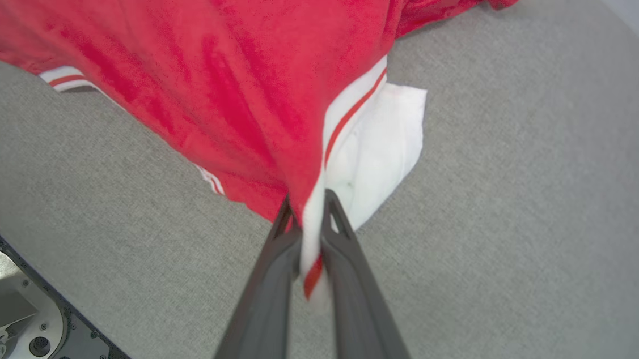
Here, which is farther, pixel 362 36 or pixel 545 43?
pixel 545 43

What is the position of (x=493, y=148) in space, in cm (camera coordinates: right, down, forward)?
(12.6, -2.3, 20.4)

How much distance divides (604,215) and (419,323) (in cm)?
17.3

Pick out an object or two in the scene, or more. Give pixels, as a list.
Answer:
- shirt [219,64]

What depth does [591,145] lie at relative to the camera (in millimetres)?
221

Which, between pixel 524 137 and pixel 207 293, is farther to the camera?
pixel 524 137

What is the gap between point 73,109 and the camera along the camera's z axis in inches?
6.82

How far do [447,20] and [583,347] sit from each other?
26.9 centimetres

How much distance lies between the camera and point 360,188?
164 mm

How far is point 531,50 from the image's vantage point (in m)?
0.22

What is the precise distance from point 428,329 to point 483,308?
42 millimetres

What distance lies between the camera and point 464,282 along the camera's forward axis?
0.19 metres

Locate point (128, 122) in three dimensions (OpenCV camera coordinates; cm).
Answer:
(-12.5, -3.7, 17.5)

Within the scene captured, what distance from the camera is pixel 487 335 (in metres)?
0.19

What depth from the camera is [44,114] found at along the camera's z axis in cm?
17.2

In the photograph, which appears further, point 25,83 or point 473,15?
point 473,15

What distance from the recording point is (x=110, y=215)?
173mm

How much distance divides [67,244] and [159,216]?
0.213 ft
